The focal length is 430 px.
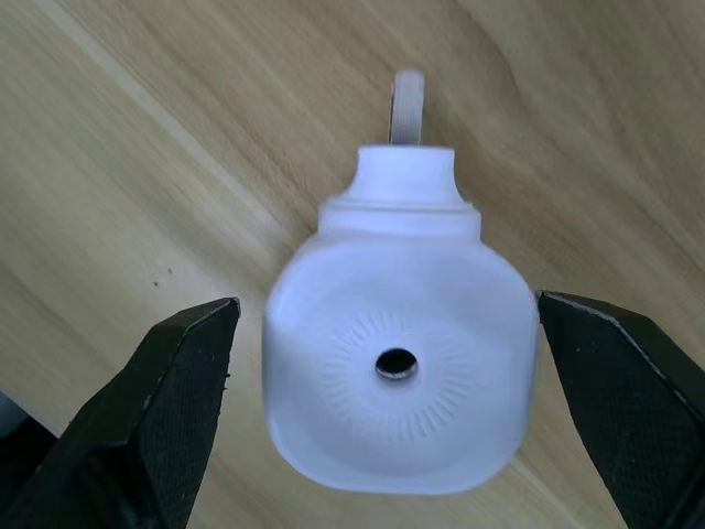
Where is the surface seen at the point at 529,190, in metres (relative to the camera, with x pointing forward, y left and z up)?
(0.115, -0.048, 0.019)

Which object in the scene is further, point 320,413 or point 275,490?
point 275,490

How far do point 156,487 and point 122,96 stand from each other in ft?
0.33

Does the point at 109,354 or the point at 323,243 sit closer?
the point at 323,243

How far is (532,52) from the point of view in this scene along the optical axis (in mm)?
108

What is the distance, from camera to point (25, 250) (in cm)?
12.4

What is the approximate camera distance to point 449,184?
8.9 cm

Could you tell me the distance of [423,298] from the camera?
0.08 metres

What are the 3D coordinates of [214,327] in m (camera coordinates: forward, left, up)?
(0.086, 0.028, -0.013)

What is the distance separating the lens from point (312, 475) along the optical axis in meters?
0.09

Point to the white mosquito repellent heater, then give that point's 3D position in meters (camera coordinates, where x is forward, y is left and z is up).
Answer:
(397, 365), at (0.088, -0.009, -0.021)

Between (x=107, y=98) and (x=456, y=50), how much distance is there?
93 millimetres

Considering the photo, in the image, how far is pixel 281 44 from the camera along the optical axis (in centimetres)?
10.9

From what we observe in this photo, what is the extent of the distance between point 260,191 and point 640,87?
103 mm

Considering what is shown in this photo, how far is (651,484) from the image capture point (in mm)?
65

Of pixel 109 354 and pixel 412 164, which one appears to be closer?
pixel 412 164

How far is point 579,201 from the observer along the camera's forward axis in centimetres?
11.6

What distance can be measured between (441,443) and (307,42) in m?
0.10
